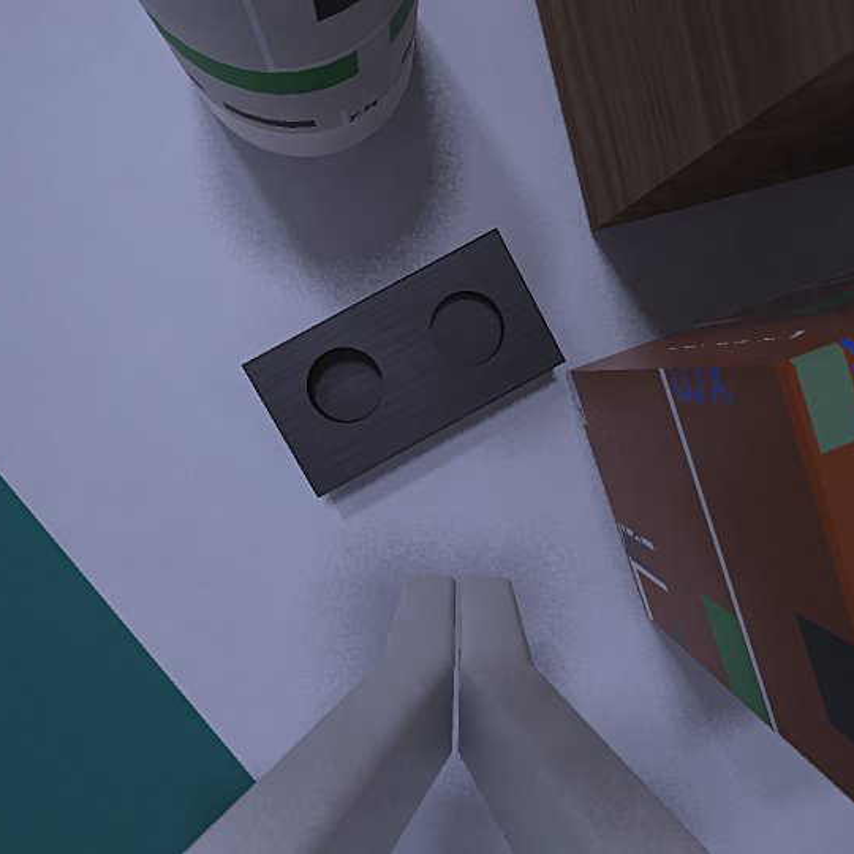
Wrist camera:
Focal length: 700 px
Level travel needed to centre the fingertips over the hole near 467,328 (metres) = 0.048
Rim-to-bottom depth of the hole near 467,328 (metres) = 0.005
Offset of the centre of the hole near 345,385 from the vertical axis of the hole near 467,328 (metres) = 0.028
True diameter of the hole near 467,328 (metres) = 0.016
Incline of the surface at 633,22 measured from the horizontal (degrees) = 90
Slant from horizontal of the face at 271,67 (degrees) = 90
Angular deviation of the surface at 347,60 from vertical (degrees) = 0
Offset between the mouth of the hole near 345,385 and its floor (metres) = 0.010
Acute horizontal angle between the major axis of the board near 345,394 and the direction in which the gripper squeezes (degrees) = 30
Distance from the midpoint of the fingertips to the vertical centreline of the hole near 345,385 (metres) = 0.040
